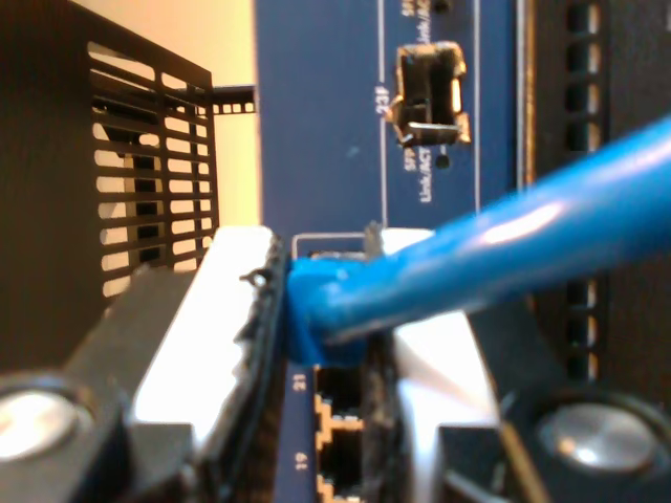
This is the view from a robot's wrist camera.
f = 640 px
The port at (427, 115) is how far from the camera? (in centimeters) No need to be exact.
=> 10 cm.
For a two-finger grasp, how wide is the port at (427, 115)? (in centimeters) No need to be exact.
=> 1 cm.
